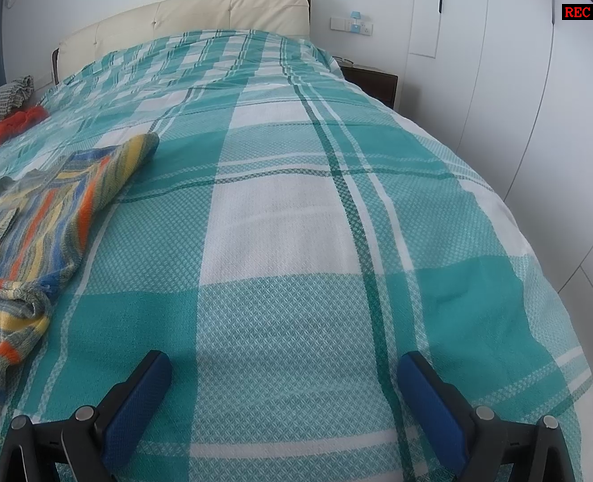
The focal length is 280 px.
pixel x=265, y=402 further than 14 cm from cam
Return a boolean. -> false
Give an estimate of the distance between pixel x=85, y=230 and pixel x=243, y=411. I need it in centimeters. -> 13.5 cm
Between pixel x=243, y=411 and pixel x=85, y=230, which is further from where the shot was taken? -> pixel x=85, y=230
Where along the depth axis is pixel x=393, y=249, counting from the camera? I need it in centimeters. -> 12.6 cm
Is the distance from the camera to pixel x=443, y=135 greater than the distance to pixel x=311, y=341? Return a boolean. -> true
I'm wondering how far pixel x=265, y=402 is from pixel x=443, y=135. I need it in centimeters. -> 141.3 cm
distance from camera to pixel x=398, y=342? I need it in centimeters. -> 9.4 cm
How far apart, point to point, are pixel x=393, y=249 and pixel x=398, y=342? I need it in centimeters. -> 4.7 cm
